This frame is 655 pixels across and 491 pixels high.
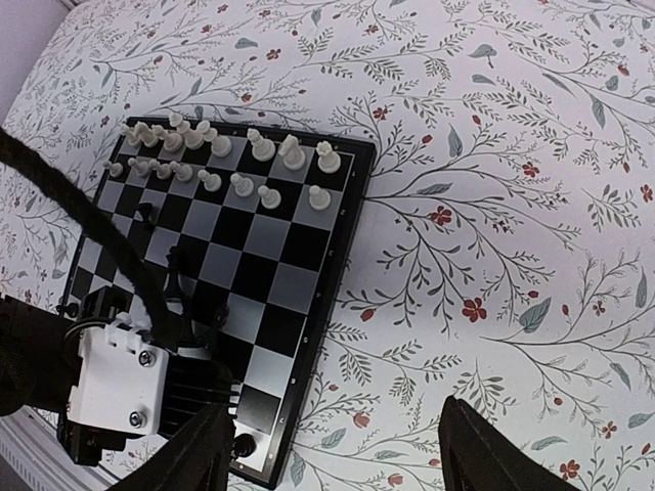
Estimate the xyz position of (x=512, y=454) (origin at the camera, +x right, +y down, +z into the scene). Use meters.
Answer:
(0.040, 0.047, 0.060)

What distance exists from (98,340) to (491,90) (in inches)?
13.59

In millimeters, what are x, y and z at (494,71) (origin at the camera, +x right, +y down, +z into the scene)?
(158, -164, 281)

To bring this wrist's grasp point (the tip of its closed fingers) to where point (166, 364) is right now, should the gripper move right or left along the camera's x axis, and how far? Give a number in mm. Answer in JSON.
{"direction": "left", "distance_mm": 64}

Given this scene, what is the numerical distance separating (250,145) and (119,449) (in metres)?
0.25

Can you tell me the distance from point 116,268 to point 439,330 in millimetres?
288

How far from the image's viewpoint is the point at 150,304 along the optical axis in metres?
0.10

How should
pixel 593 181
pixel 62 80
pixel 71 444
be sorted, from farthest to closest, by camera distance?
pixel 62 80 > pixel 593 181 > pixel 71 444

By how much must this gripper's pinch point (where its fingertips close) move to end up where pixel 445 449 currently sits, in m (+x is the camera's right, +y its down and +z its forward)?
(0.032, 0.006, -0.010)

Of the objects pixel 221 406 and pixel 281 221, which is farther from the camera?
pixel 281 221

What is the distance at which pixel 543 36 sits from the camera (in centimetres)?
28.1

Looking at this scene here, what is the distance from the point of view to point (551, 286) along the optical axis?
0.754 ft

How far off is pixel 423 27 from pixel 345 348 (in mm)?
320

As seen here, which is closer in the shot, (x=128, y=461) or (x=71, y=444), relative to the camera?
(x=71, y=444)

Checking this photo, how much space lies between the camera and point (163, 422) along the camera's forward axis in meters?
0.11

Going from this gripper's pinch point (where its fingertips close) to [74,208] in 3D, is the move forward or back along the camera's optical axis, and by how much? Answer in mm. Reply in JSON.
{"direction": "back", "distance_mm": 27}

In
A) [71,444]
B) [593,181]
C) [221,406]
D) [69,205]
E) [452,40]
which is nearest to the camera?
[69,205]

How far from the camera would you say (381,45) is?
310 mm

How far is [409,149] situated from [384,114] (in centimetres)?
4.2

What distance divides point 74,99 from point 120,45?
108mm

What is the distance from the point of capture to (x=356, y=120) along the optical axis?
29.3 cm

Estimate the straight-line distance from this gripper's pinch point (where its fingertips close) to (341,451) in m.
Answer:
0.17

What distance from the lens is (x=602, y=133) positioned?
0.808 feet

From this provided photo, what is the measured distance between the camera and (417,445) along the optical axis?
223 millimetres

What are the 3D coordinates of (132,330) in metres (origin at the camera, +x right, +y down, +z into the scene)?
(-0.080, 0.035, 0.123)

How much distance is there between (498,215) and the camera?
0.25 meters
